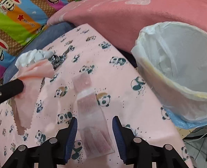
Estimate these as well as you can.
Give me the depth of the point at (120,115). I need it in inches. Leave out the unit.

6.0

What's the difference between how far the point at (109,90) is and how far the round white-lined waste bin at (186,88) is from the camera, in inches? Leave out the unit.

2.6

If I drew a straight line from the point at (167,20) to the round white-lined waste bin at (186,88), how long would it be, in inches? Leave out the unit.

10.3

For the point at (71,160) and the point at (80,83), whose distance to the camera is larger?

point at (80,83)

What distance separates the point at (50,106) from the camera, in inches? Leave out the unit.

8.4

